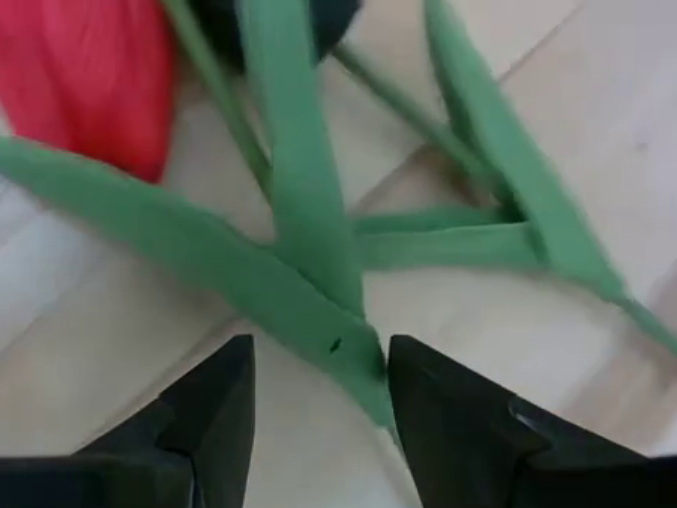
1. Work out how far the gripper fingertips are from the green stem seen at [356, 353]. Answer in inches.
Approx. 0.3 in
